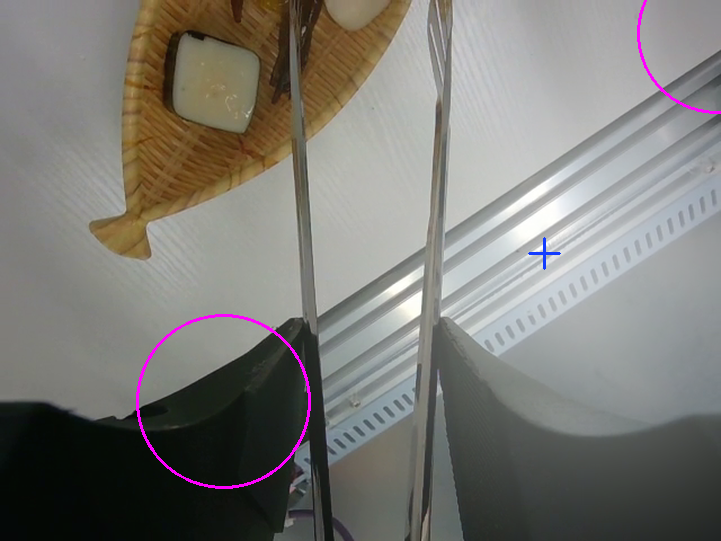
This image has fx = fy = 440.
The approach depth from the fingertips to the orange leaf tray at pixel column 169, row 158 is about 12.0 centimetres.
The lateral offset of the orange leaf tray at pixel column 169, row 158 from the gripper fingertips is 11.0 centimetres to the left.
